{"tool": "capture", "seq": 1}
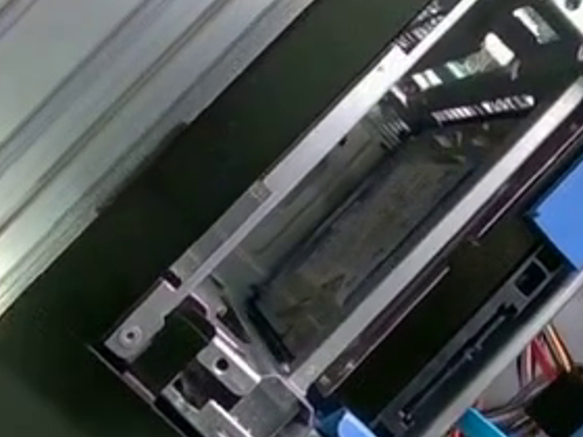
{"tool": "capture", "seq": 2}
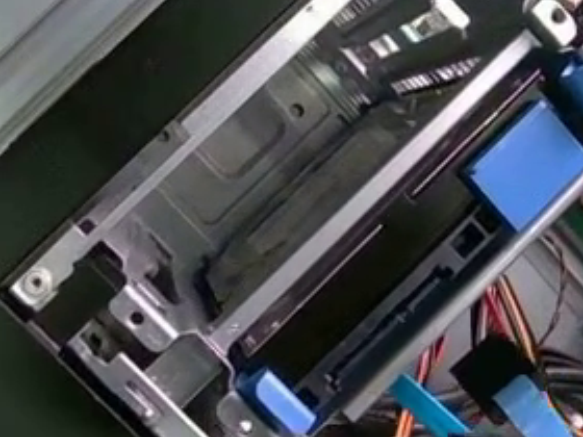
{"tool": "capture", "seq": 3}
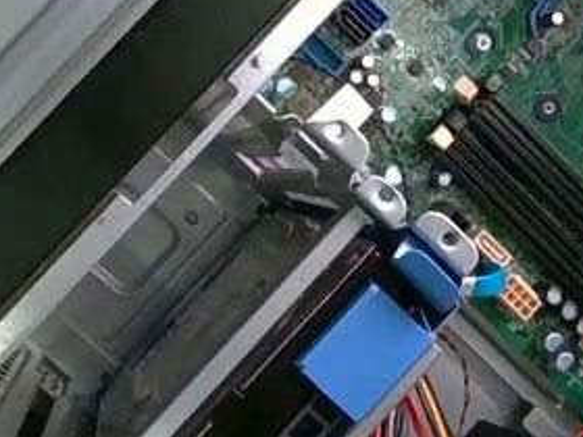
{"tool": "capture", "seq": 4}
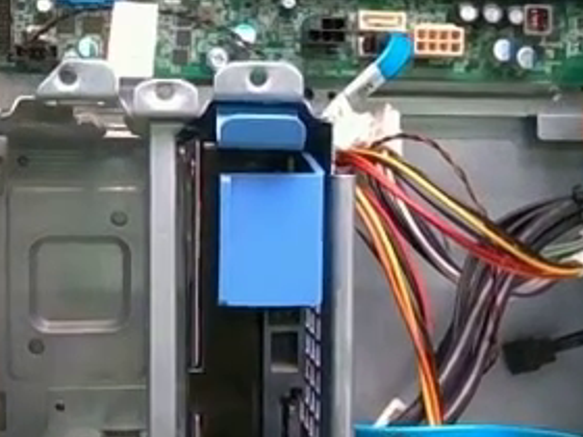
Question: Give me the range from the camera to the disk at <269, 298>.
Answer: 16.4 centimetres.

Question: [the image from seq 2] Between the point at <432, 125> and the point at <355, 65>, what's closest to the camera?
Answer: The point at <432, 125>.

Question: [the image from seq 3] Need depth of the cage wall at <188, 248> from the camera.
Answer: 33.8 centimetres.

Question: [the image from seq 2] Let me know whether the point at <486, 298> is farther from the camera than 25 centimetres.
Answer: Yes.

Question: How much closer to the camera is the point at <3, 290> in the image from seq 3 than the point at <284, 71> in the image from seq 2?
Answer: 18.8 centimetres.

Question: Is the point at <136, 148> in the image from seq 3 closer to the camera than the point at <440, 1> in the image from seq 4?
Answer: Yes.

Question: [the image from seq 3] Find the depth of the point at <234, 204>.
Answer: 33.9 centimetres.

